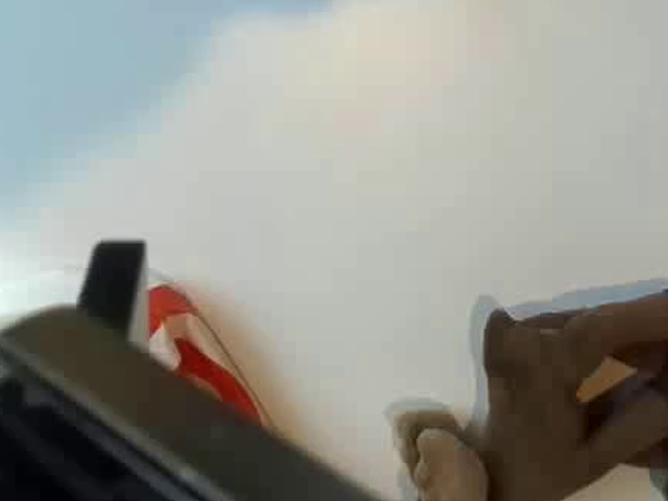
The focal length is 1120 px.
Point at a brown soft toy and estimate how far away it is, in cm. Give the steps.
Position in the image: (496, 469)
Edges: (545, 315), (567, 495)
Size in pixels = √((567 − 545)² + (495 − 315)²) = 181 px
Actual size ≈ 9.8 cm
Distance from the camera = focal length × actual size / size in pixels = 1120 × 9.8 / 181 = 60.6 cm
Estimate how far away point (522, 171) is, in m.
0.62
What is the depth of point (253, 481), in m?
0.09
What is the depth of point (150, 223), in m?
0.64
